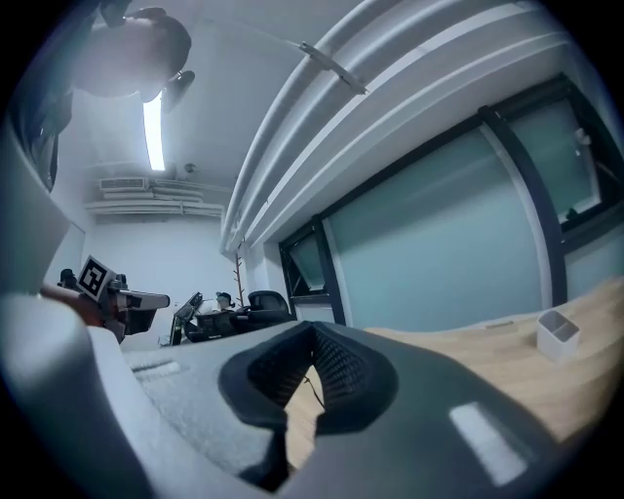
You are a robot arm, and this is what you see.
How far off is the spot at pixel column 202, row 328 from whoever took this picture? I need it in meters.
0.778 meters.

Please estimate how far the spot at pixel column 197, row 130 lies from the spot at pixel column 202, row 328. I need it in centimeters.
Somewhere around 243.6 centimeters.

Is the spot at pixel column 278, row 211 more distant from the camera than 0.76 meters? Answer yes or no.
yes

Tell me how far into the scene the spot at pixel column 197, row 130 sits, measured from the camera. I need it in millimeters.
The camera is 1386 millimeters from the spot at pixel column 197, row 130.

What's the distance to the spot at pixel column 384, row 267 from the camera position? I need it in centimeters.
Looks like 113.9 centimeters.

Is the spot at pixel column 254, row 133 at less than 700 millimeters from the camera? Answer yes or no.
no

